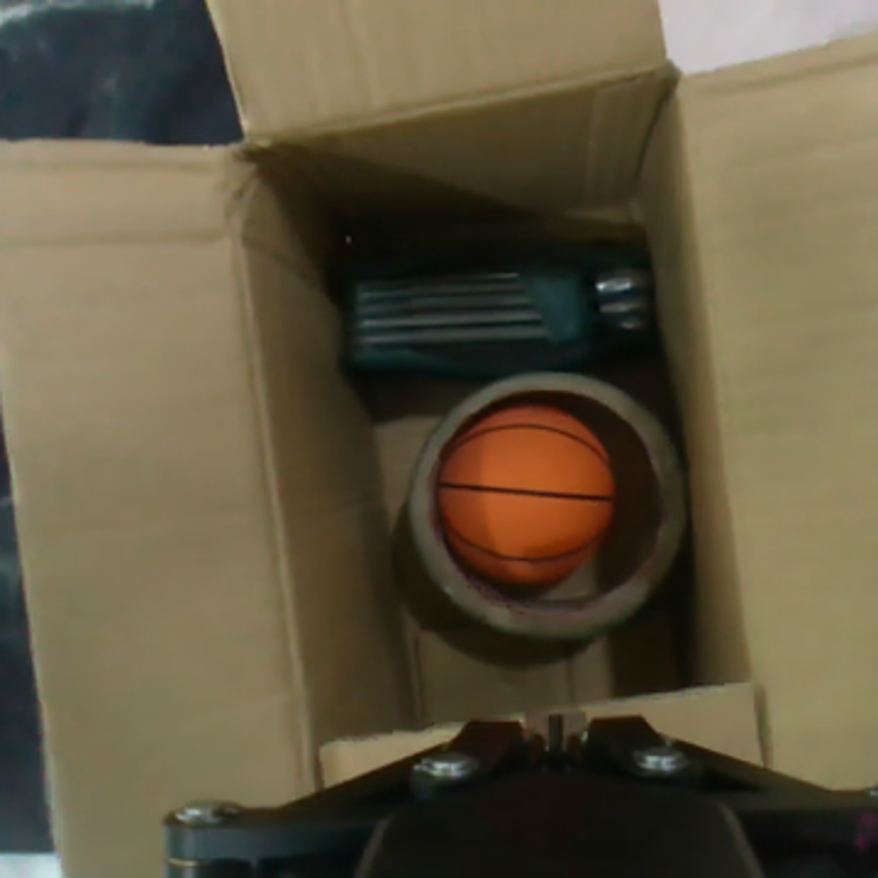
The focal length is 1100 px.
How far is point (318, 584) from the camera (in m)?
0.289
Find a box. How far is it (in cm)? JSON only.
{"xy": [457, 118], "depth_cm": 27.5}
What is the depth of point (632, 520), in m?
0.377
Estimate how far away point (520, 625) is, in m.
0.342
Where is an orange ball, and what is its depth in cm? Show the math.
Pixel: (528, 491)
Opposite edges: (525, 406), (525, 584)
Size in the image = 584 - 406 = 178 px
True size ≈ 5.7 cm
Depth = focal length * true size / size in the image = 1100 * 5.7 / 178 = 35.2 cm
